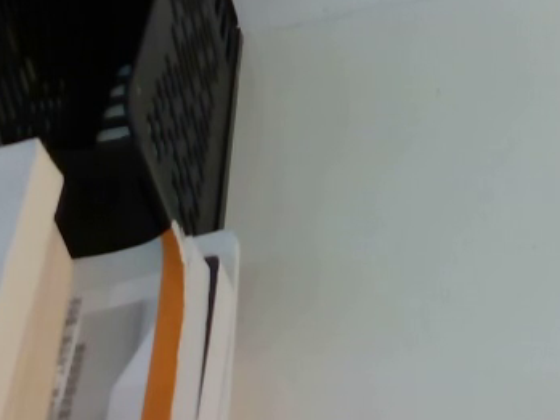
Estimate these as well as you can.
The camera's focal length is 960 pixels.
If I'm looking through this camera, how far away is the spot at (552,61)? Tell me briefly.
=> That's 19.4 inches.
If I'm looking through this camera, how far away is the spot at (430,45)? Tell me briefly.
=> That's 21.0 inches.
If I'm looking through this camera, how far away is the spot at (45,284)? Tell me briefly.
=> That's 11.0 inches.
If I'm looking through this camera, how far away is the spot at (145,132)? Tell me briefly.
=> That's 13.7 inches.
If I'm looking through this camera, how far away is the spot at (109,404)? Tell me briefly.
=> That's 10.2 inches.
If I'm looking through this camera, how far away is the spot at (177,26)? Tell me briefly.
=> That's 16.9 inches.
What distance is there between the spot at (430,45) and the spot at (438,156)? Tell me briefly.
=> Approximately 4.2 inches.
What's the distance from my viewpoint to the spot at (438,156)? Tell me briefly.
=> 17.7 inches from the camera.
